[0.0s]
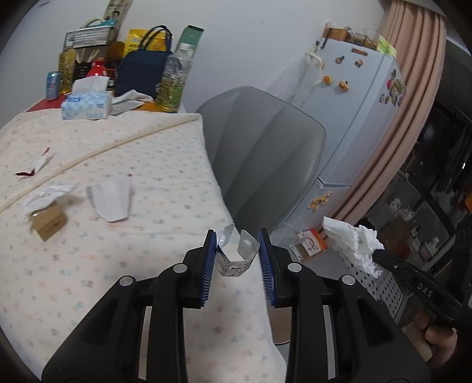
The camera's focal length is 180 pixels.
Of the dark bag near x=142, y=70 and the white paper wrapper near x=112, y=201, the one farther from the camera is the dark bag.
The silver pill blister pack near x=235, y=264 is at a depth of 11.4cm.
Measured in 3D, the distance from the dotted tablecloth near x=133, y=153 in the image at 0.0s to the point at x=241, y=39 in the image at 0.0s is 90.2cm.
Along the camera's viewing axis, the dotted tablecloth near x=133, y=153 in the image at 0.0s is 30.0cm out.
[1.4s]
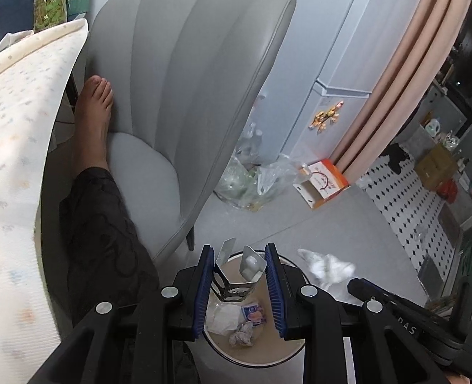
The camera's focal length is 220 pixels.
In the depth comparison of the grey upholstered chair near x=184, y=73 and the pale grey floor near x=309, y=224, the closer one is the grey upholstered chair.
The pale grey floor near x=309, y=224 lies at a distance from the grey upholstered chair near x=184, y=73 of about 89.6cm.
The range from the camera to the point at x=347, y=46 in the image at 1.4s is 53.7cm.
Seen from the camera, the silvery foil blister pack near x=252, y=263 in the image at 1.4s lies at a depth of 12.2cm.
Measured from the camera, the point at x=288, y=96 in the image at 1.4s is 83.0cm away.
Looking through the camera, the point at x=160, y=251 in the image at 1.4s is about 37.6cm away.
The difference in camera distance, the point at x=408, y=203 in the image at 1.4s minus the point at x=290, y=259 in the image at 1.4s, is 48.2cm.
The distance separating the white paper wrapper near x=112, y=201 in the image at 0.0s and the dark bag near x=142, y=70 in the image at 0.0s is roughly 52.4cm.
